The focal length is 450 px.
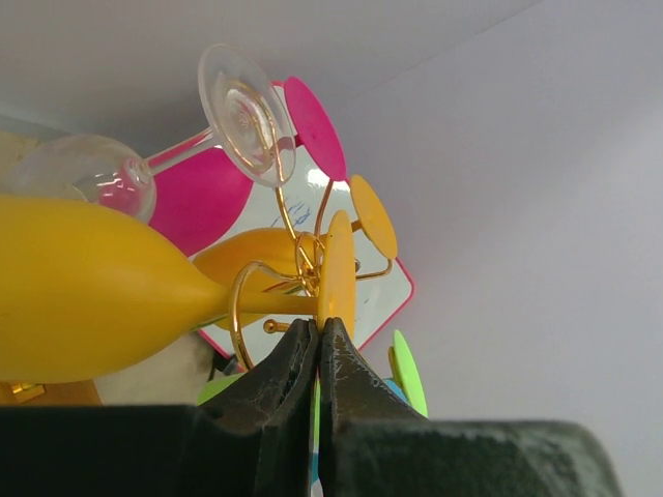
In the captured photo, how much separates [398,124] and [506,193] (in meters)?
0.212

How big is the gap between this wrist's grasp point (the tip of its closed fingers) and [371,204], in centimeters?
23.4

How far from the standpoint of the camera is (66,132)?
1.890 ft

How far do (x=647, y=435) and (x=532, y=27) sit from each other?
0.650 metres

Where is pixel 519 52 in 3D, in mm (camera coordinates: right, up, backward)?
(294, 306, -684)

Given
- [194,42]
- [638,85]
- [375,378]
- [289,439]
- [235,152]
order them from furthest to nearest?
[638,85], [194,42], [235,152], [375,378], [289,439]

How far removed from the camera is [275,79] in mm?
623

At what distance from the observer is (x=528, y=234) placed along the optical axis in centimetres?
69.5

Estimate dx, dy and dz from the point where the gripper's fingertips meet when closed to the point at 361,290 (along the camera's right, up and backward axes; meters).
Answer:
(0.051, -0.040, -0.559)

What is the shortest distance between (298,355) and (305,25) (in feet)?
1.703

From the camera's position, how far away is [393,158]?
2.494 ft

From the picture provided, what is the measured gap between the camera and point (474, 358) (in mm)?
731

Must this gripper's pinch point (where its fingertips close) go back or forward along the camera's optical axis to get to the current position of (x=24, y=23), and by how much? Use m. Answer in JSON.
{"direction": "forward", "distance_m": 0.256}

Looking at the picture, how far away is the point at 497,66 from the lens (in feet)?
2.282

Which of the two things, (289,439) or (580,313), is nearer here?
(289,439)

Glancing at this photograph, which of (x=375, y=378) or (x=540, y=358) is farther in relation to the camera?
(x=540, y=358)

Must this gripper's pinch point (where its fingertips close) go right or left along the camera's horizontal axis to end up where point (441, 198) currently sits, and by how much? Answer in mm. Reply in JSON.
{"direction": "right", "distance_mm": 187}

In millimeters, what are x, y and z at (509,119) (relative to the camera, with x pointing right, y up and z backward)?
(282, 204, -695)

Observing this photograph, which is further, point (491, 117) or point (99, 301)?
point (491, 117)

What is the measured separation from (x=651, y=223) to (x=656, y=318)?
0.469 feet

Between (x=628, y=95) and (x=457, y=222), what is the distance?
0.306 meters

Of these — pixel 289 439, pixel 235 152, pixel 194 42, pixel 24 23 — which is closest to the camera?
pixel 289 439

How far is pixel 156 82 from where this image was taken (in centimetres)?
54.6

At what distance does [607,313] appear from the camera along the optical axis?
66.5cm

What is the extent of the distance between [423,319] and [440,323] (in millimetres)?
30

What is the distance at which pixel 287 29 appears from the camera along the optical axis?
53.2 centimetres

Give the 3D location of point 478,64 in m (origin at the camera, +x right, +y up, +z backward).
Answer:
(0.236, 0.294, -0.706)
